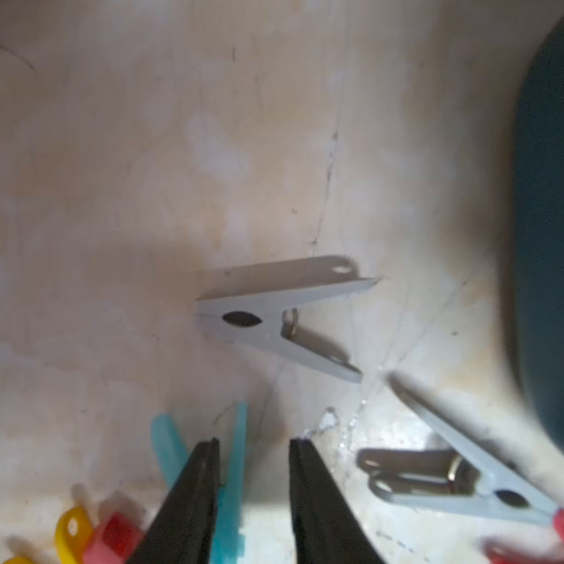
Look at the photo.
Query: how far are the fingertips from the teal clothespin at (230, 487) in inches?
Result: 0.7
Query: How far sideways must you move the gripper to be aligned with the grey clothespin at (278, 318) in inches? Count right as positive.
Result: +0.3
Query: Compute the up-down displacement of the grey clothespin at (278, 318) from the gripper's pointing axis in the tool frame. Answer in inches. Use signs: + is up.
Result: +1.4
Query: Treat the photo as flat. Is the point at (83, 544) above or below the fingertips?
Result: below
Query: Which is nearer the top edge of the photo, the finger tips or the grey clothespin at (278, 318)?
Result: the grey clothespin at (278, 318)
